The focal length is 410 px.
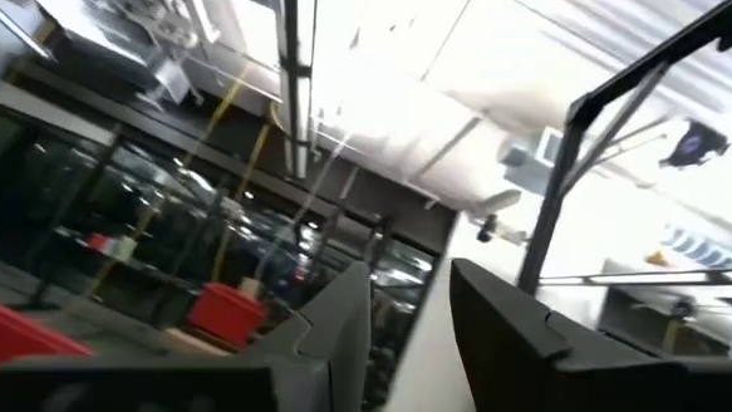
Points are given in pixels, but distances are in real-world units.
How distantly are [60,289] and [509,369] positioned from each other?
5.419 metres

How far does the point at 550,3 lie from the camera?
172.1cm

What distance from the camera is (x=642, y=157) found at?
296.0 centimetres

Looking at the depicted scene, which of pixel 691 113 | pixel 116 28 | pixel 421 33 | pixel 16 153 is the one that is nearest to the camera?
pixel 691 113

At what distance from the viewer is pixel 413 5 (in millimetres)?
2437

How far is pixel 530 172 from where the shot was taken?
3.248 meters

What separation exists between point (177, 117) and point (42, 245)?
207.9 centimetres

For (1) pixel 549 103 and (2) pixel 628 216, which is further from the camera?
(2) pixel 628 216

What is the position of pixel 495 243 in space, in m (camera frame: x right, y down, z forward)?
(1.668, 0.478, 5.181)

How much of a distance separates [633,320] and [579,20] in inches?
185.07

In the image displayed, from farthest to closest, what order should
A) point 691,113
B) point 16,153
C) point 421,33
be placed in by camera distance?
point 16,153
point 421,33
point 691,113

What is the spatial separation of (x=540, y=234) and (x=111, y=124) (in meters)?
5.498

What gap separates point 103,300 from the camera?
4.408 metres

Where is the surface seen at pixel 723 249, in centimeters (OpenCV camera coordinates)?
(275.5, 33.4, 301.1)

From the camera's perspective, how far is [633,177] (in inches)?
126.28

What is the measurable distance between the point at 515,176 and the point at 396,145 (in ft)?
4.738

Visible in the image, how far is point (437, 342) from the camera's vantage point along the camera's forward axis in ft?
16.135

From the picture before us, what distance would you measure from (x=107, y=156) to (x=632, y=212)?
5549 millimetres

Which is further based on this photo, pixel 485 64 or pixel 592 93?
pixel 485 64

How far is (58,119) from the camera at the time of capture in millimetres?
4860

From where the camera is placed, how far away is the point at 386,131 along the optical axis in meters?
4.230

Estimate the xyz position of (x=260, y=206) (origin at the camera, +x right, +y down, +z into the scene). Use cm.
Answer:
(-131.5, 0.9, 512.5)

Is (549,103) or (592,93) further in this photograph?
(549,103)
